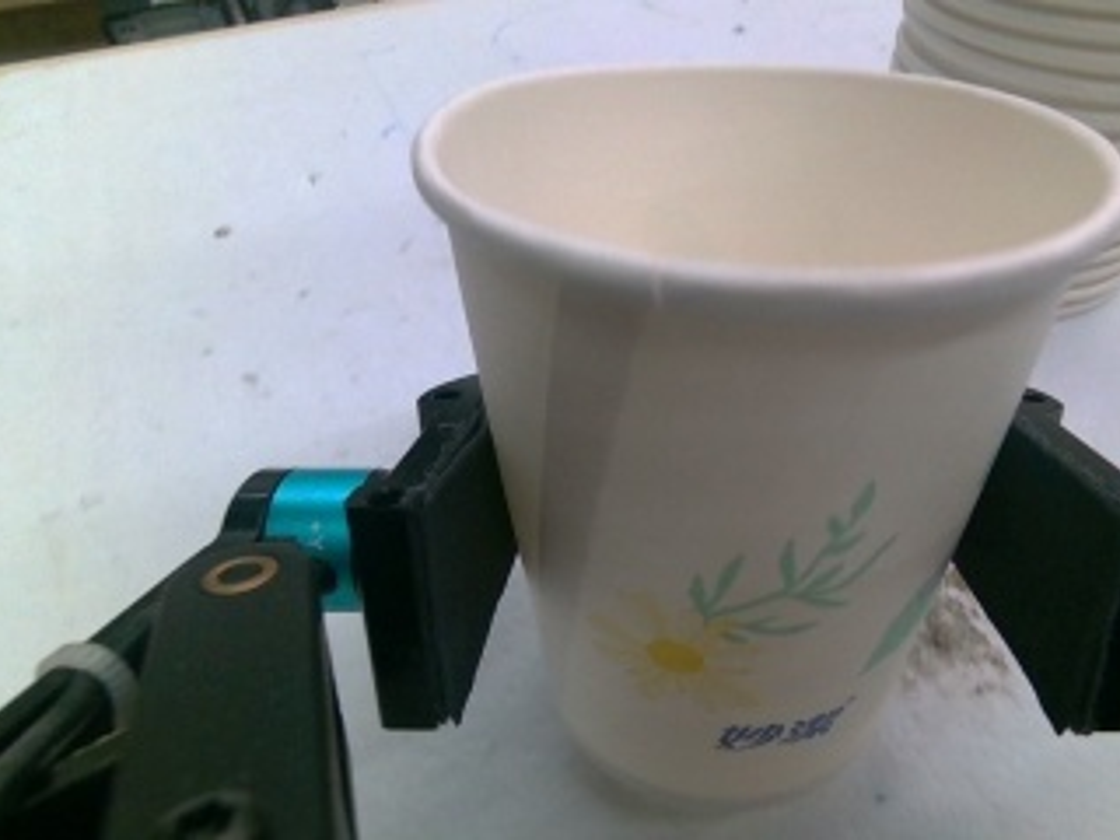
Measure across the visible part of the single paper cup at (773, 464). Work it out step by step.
Actual size ≈ 9.0 cm
Opposite edges: (773, 68), (773, 792)
Apparent size = 792 − 68 = 724 px
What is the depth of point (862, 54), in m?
0.29
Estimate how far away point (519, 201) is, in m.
0.08
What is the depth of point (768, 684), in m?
0.08
